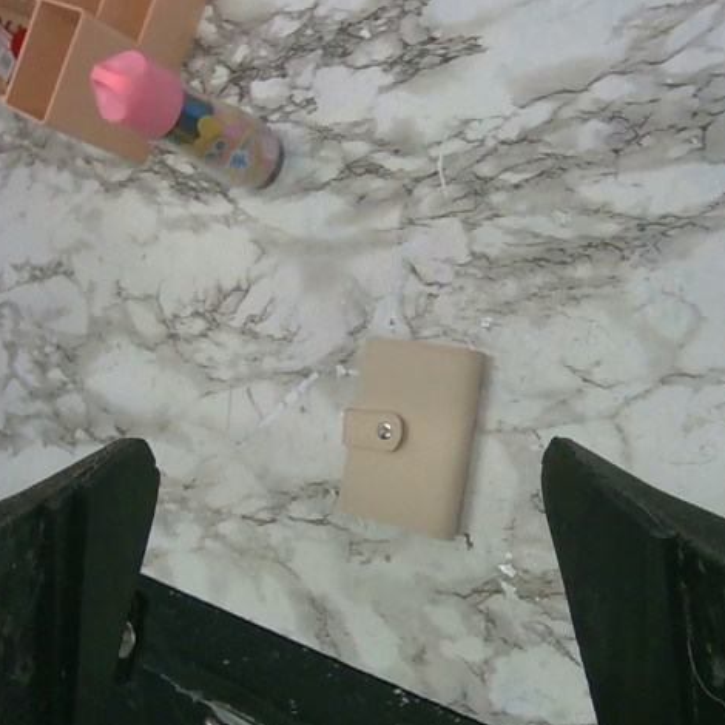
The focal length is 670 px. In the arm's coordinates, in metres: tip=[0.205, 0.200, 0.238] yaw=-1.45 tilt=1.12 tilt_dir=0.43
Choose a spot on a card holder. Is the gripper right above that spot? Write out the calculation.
Card holder: at (408, 420)
Where the gripper would land: (600, 464)
Error right in the picture ~ -0.100 m
Error up in the picture ~ 0.026 m
Picture right, in the arm's axes = (cos(yaw), sin(yaw)) = (cos(-1.45), sin(-1.45)) = (0.121, -0.993)
Picture up, in the arm's axes = (-sin(yaw), cos(yaw)) = (0.993, 0.121)
Move = error right * picture right + error up * picture up = -0.100 * (0.121, -0.993) + 0.026 * (0.993, 0.121) = (0.014, 0.102) m
New position = tip + move = (0.205, 0.200) + (0.014, 0.102) = (0.219, 0.302) m
Length of the move = sqrt(0.014**2 + 0.102**2) = 0.103 m
Lined up (within 0.02 m)? 0.103 >= 0.02, so no
